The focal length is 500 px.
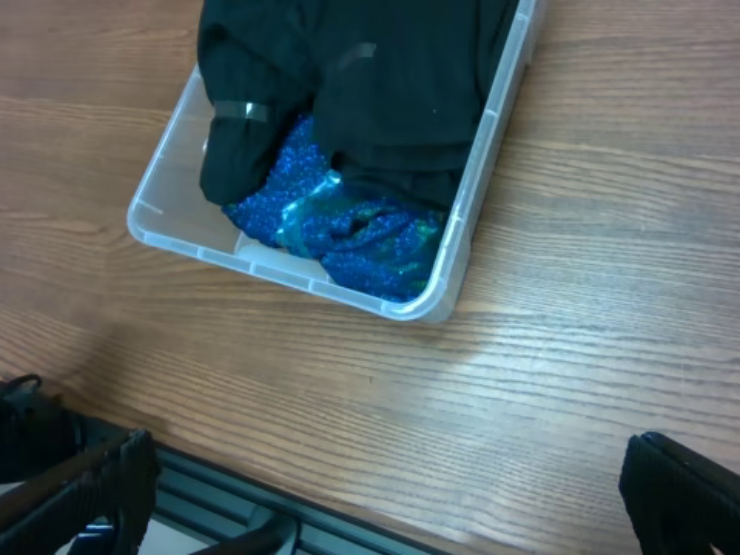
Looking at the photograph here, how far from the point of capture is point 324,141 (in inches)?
14.62

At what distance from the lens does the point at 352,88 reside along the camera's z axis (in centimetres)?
36.3

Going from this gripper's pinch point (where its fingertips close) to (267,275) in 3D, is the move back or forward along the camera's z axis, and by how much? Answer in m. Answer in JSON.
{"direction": "forward", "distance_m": 0.286}

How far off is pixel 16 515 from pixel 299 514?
417 millimetres

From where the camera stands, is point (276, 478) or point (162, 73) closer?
point (276, 478)

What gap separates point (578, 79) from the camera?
1.537ft

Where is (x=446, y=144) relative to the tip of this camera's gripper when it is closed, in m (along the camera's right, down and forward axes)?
(0.052, -0.132, 0.268)

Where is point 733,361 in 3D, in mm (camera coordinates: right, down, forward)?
(275, 64, 365)

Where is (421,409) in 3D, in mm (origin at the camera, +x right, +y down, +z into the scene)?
(45, 114, 433)

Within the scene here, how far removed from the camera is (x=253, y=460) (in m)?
0.471

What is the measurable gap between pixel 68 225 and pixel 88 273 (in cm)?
8.1

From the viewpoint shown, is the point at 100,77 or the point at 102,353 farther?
the point at 100,77

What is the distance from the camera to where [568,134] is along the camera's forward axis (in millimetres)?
456

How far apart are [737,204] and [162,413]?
56.3cm

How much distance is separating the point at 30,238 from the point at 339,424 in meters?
0.493

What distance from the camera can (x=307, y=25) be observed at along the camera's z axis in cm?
40.0

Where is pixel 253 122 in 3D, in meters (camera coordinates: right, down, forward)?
(-0.094, -0.125, 0.407)

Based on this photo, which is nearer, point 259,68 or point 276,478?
point 259,68

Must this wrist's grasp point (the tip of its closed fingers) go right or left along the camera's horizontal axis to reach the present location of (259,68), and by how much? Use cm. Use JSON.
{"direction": "left", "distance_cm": 9.3}

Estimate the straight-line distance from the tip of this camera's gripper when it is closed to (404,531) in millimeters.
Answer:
361

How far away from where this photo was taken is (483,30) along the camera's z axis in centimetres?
38.9

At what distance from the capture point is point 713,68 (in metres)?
0.429

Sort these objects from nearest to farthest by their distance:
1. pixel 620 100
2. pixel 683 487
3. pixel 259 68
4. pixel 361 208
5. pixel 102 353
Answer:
pixel 683 487, pixel 361 208, pixel 259 68, pixel 620 100, pixel 102 353

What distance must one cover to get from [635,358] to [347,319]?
250mm

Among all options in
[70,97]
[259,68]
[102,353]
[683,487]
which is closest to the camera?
[683,487]

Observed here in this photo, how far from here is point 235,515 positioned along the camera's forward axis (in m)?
0.460

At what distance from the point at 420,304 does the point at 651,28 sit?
14.66 inches
